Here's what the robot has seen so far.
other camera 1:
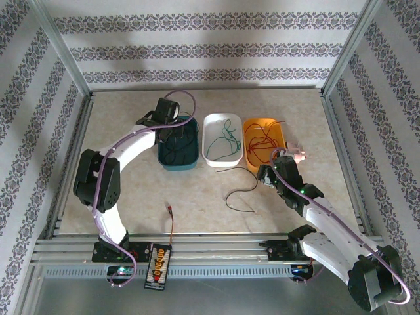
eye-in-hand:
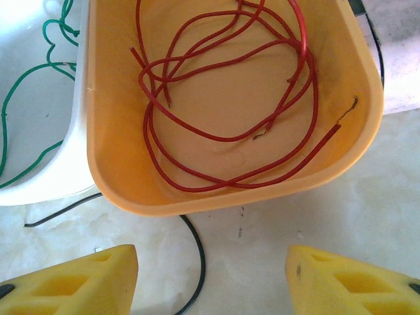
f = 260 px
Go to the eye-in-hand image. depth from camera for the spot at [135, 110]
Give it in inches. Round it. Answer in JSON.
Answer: {"result_in": 8}
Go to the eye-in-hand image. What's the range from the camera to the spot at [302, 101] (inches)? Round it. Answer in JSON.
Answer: {"result_in": 8}
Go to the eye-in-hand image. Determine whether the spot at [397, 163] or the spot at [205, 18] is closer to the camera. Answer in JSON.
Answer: {"result": "spot at [397, 163]"}
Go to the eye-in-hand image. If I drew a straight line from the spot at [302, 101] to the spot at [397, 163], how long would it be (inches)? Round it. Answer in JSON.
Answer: {"result_in": 3}
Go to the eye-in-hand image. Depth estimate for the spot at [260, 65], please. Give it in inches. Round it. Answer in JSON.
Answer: {"result_in": 8}
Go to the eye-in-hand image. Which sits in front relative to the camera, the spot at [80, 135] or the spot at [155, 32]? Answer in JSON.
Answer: {"result": "spot at [80, 135]"}
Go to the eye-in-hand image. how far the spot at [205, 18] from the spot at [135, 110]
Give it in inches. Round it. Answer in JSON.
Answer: {"result_in": 4}
